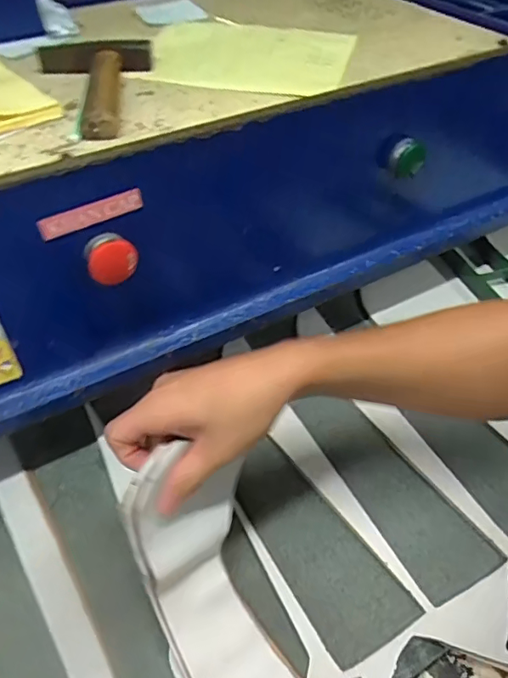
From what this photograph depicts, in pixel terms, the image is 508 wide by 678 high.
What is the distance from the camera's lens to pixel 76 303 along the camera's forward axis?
48.7 centimetres

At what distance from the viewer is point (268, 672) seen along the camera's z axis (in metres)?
0.421

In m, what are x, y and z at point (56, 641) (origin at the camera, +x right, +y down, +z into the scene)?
(-0.170, 0.260, 0.452)

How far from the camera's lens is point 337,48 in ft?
1.901

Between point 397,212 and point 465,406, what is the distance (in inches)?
15.21

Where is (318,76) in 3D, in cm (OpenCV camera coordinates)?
(6.4, -25.9, 51.9)

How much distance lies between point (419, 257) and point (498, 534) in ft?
1.047

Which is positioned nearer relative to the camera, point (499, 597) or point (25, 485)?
point (499, 597)

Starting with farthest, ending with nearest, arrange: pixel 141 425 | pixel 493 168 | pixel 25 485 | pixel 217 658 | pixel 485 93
1. pixel 493 168
2. pixel 485 93
3. pixel 25 485
4. pixel 217 658
5. pixel 141 425

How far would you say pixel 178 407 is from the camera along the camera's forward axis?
1.196 ft

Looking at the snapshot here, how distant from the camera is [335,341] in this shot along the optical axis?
1.284 ft

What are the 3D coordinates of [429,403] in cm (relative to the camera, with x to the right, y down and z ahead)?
(14.3, 5.2, 42.8)

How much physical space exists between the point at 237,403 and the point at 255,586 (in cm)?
21.3

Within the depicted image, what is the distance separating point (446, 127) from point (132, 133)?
402 millimetres

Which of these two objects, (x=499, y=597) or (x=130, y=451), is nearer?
(x=130, y=451)

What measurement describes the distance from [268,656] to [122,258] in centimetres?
34.3

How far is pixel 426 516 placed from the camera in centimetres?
53.1

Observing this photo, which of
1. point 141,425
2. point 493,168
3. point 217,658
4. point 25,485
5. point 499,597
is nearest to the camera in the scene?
point 141,425

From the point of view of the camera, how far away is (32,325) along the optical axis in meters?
0.459

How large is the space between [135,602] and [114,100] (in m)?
0.453

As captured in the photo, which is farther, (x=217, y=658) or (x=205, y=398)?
(x=217, y=658)

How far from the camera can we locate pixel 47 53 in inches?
20.65

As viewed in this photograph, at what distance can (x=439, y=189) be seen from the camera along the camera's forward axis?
764 millimetres
